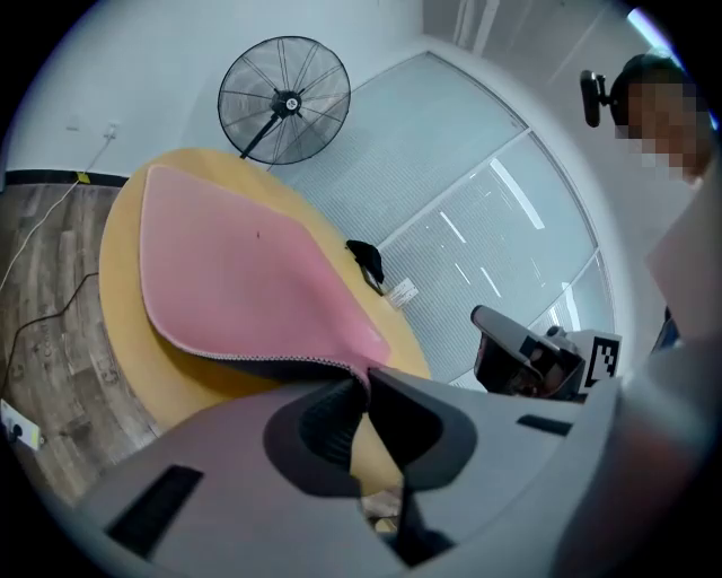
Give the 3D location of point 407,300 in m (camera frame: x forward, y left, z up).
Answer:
(0.785, -0.216, -0.055)

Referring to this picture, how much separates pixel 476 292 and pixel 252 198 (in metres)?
1.186

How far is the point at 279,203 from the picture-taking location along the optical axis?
0.429 meters

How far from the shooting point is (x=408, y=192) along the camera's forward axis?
0.941 m

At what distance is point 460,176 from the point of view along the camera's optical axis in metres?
0.854

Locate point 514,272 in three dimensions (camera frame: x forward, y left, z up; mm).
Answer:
(886, -993, 108)

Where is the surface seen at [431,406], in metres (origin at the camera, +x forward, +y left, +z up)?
(0.063, -0.031, -0.052)

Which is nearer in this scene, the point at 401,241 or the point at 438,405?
the point at 438,405

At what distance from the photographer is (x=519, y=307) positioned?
91.3cm

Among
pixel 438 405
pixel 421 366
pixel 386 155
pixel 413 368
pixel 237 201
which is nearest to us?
pixel 438 405

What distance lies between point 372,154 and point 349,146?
0.586 feet

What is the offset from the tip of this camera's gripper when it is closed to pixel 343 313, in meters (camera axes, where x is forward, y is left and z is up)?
(0.215, 0.043, 0.007)

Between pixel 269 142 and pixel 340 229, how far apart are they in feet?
2.339

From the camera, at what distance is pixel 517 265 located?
34.50 inches

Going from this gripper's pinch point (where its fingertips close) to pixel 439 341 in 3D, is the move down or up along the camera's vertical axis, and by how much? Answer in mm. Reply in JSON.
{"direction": "down", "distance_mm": 297}

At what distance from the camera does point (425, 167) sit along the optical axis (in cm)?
88.9

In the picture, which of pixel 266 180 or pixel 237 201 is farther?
pixel 266 180

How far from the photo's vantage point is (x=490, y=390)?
17.4 cm

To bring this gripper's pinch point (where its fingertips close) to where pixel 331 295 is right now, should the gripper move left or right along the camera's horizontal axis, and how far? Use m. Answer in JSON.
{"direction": "left", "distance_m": 0.069}

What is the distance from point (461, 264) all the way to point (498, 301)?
14.23 inches

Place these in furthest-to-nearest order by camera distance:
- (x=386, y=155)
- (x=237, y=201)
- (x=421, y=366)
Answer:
(x=386, y=155), (x=421, y=366), (x=237, y=201)

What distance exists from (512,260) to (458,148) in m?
0.797

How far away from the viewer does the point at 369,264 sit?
0.799m

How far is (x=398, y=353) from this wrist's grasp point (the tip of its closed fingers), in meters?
0.371

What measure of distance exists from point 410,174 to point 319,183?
0.591 meters

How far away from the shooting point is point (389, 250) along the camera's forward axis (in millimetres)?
1021

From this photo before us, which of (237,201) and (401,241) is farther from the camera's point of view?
(401,241)
